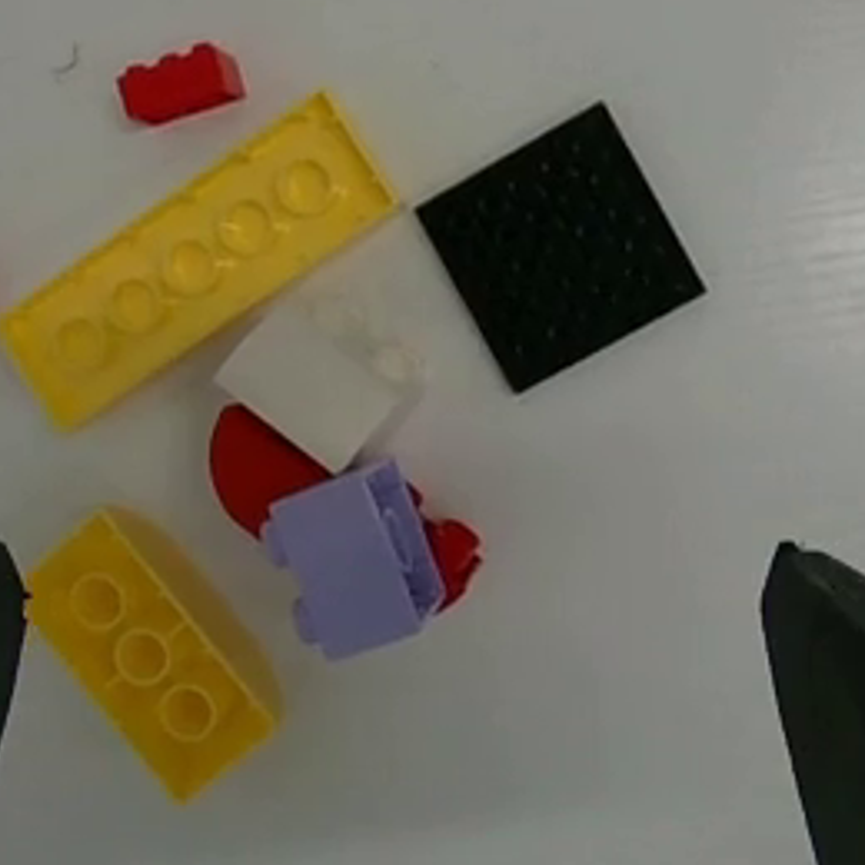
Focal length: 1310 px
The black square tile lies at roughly 288 mm from the camera.
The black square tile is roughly 47 mm across.
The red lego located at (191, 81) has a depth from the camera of 286 mm.
